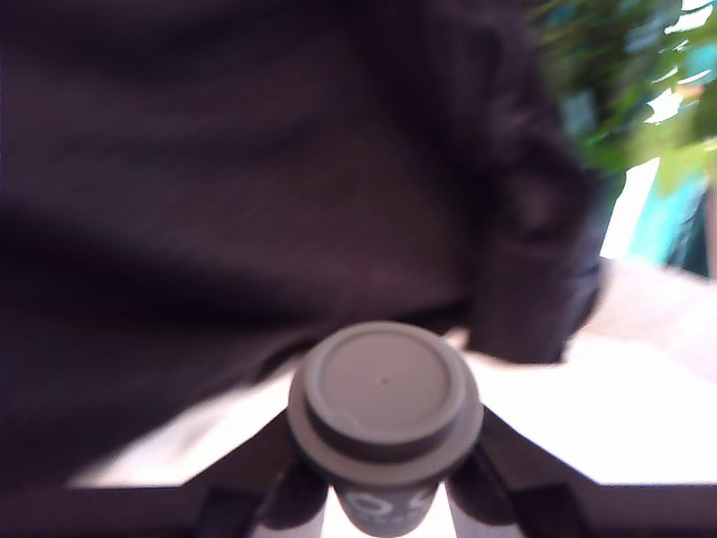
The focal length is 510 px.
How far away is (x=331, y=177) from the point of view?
343 millimetres

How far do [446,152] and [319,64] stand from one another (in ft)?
0.371

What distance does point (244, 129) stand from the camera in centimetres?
29.9

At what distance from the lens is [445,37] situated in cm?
32.7

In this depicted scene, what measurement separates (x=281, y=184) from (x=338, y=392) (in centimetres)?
25.0

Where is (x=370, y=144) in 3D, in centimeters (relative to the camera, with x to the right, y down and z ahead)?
(0.6, -8.7, 36.0)

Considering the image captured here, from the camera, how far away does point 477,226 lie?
0.410 m

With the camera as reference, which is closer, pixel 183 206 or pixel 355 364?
pixel 355 364

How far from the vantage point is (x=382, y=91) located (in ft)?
1.153

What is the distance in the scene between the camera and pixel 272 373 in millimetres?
348

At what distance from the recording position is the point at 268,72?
1.012ft

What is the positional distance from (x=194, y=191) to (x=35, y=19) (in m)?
0.103

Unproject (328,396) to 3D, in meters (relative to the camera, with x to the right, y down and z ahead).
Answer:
(-0.006, 0.022, 0.085)

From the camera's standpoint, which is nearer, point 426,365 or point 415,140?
point 426,365

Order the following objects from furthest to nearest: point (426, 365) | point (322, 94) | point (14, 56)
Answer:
point (322, 94), point (14, 56), point (426, 365)

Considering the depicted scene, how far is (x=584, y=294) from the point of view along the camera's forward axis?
0.408 meters

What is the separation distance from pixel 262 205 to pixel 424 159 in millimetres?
135

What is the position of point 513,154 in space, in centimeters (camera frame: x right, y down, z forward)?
(11.1, -8.3, 37.2)

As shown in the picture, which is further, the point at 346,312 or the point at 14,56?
the point at 346,312

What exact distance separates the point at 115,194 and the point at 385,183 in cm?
18.4

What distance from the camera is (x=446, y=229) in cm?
40.2

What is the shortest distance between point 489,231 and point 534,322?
79mm

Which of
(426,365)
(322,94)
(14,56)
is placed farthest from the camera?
(322,94)
